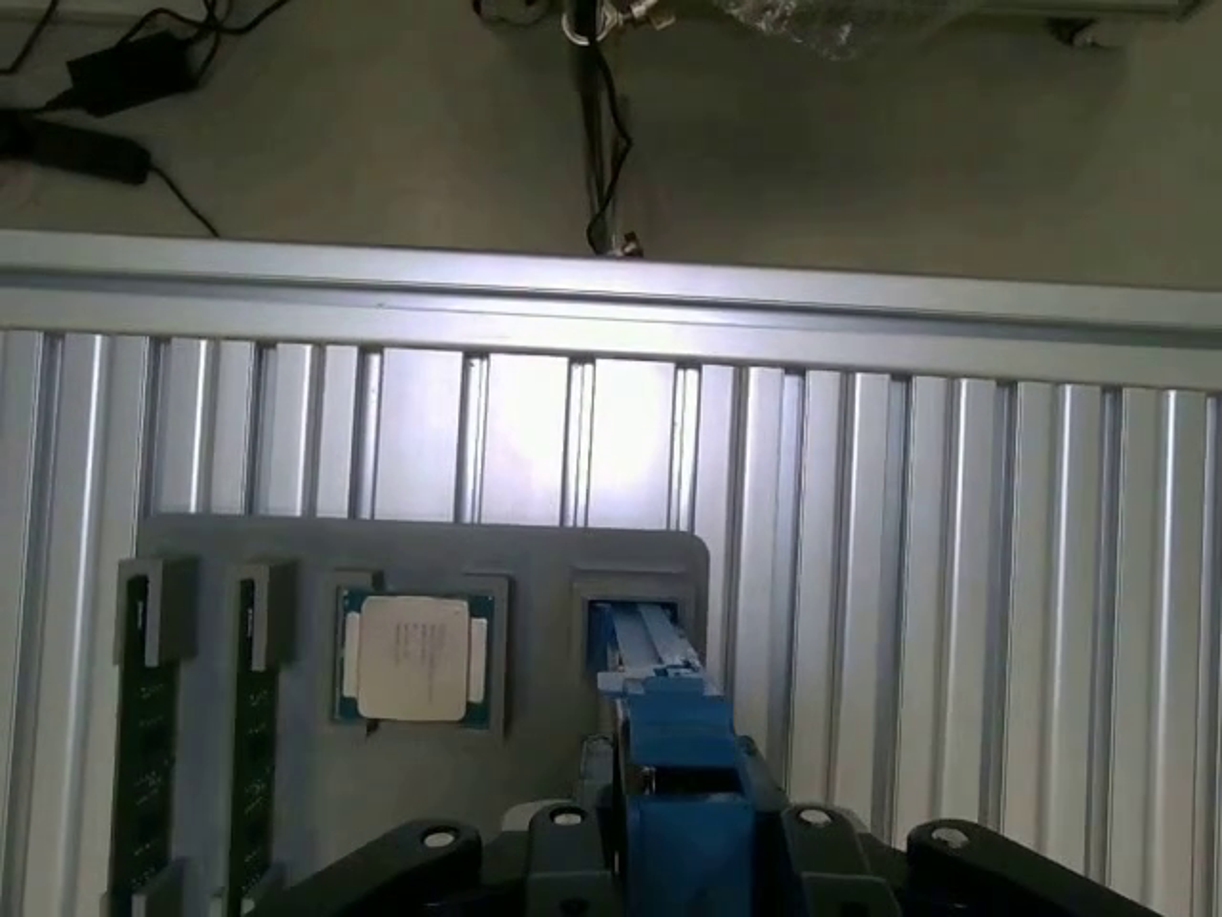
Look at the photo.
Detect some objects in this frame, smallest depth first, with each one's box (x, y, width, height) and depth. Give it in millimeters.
- green RAM module: [109, 575, 69, 342], 256 mm
- green RAM module: [227, 579, 52, 338], 259 mm
- gray plastic tray: [137, 516, 571, 399], 270 mm
- black power adapter: [67, 31, 132, 86], 1114 mm

